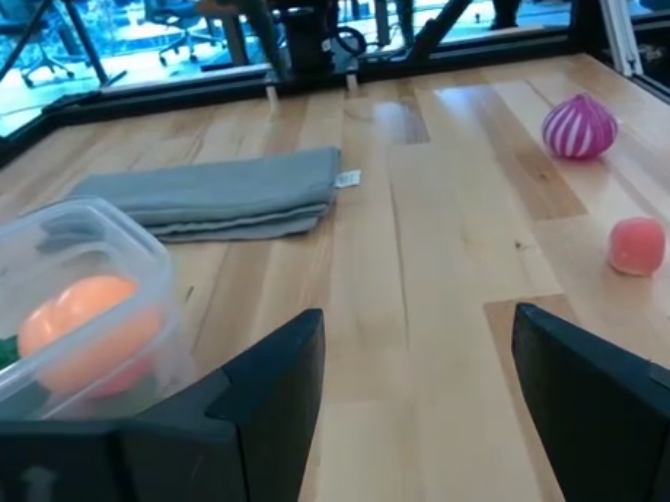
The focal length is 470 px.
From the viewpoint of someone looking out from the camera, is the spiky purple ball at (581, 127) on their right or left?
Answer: right
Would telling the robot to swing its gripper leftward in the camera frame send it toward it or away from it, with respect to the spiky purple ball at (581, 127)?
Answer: away from it
